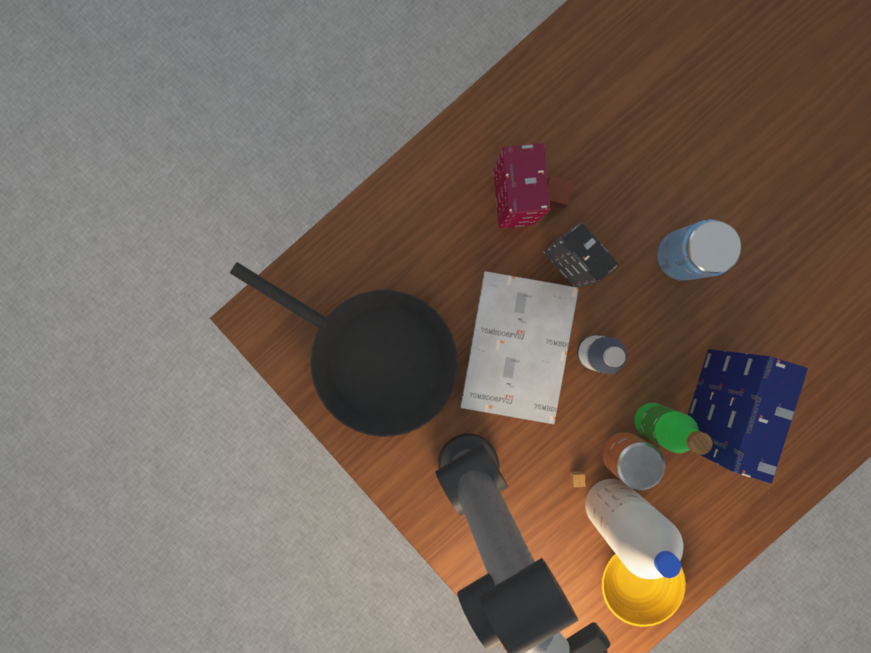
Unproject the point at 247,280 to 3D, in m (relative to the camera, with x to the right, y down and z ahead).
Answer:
(-0.299, -0.073, 1.177)

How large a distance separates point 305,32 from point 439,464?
124.4cm

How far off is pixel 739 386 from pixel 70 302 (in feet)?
5.32

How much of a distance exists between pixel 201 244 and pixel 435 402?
0.97 m

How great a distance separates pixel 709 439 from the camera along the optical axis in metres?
1.02

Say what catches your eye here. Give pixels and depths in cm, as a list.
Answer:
- bottle [671,429]: 108.5 cm
- box [581,257]: 107.0 cm

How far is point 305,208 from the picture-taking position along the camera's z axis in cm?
190.3

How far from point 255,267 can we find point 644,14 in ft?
3.66

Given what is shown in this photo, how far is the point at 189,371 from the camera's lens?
6.260 ft

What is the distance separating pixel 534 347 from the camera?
1.23 m

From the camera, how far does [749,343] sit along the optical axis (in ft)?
4.09

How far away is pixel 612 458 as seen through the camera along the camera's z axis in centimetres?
117.3

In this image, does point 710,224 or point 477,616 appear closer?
point 477,616

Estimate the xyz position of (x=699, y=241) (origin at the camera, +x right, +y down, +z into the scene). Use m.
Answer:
(0.391, -0.125, 1.095)

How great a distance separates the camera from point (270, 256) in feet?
6.25

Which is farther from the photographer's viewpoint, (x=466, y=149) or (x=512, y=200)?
(x=466, y=149)

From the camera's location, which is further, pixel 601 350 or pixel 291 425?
pixel 291 425

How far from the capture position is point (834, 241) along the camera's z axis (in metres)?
1.24
